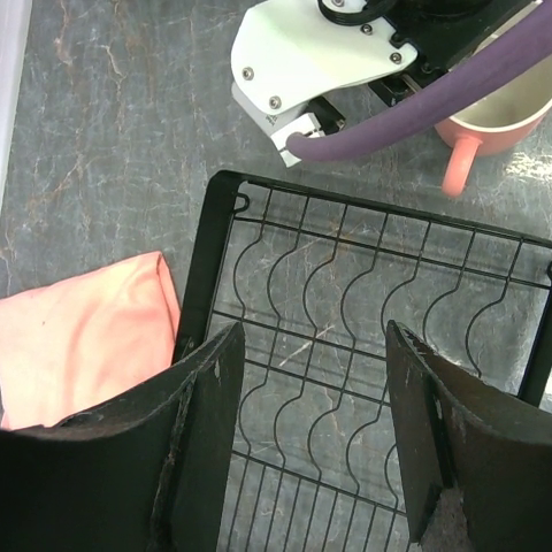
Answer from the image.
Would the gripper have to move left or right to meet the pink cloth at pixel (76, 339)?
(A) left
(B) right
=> A
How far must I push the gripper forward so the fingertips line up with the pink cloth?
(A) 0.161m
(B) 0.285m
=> A
